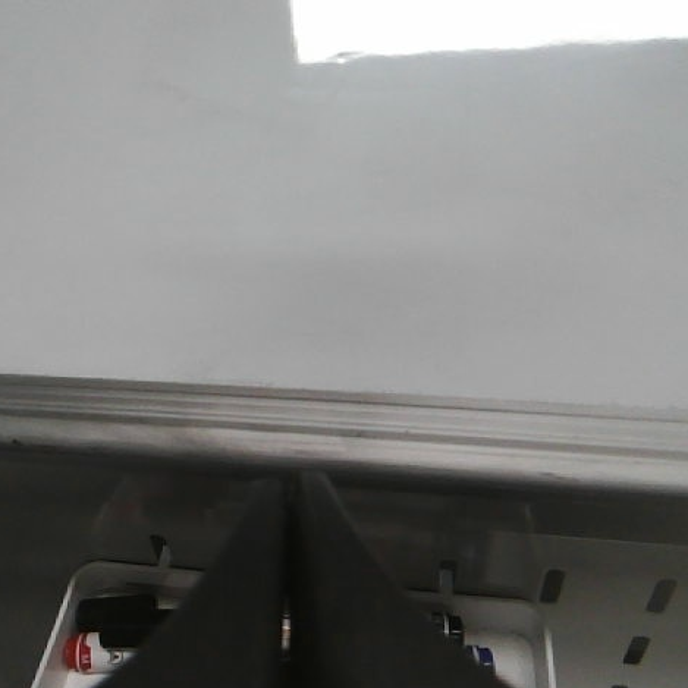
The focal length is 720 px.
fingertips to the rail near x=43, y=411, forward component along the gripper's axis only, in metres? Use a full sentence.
In the gripper's forward direction, the gap from the tips to the rail near x=43, y=411 measures 0.077m.
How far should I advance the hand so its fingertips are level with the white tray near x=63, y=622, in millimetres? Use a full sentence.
The forward distance from the fingertips along the approach axis to the white tray near x=63, y=622 is 145mm.
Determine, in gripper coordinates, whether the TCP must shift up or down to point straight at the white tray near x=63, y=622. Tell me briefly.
Move the gripper down.
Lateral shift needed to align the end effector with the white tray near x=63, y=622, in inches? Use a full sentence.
The left/right gap between the gripper fingers and the white tray near x=63, y=622 measures 3.8in left.
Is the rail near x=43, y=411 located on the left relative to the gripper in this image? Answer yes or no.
yes
